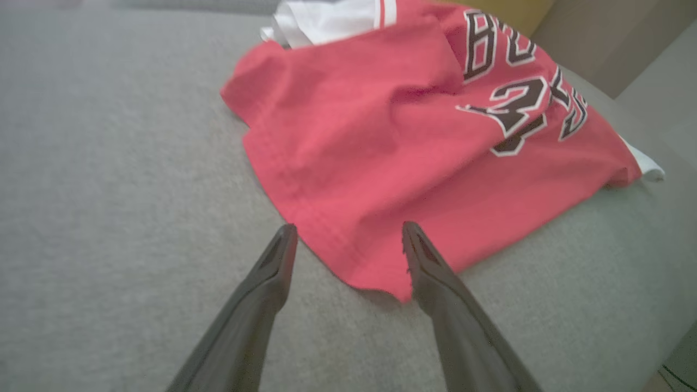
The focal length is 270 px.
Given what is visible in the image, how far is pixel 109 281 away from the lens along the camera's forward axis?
10.8 cm

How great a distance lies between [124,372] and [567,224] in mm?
288

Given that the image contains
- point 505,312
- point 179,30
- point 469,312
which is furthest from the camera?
point 179,30

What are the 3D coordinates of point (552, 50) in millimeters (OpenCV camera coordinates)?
(506, -391, 636)

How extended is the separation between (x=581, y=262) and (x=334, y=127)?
0.206m

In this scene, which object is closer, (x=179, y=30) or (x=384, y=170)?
(x=384, y=170)

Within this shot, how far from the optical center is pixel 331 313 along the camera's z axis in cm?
12.6

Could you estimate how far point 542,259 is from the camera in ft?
0.595

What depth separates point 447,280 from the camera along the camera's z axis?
0.076 m

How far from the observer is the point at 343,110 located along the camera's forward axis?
16.0 cm

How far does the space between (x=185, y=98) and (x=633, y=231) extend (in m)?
0.392

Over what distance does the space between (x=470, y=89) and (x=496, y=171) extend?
0.257ft

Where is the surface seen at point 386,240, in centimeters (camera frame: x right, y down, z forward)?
(2.1, 1.8, 14.7)

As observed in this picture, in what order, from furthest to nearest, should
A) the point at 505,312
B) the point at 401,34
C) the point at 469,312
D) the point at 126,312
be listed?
the point at 401,34 → the point at 505,312 → the point at 126,312 → the point at 469,312

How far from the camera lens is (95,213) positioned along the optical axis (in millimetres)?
120

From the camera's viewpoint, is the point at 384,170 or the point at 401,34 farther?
the point at 401,34

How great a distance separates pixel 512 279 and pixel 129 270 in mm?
207

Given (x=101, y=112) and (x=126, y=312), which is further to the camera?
(x=101, y=112)

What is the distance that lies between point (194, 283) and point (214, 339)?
0.222ft

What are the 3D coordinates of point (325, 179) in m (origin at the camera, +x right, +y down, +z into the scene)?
(-0.013, -0.016, 0.151)

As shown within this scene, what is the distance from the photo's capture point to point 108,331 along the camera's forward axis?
0.326 feet

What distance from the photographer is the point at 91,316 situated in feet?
0.329

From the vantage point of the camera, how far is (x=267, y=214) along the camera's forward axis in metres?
0.143
